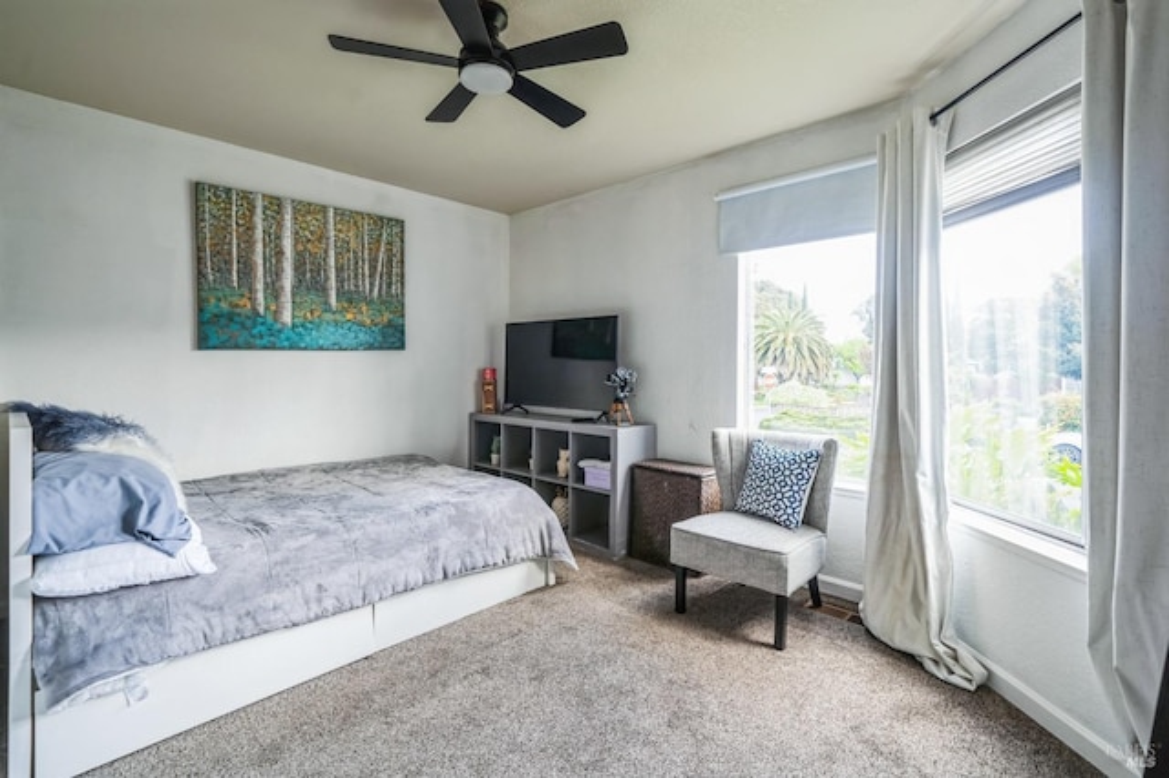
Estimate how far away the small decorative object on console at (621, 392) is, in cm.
363.5
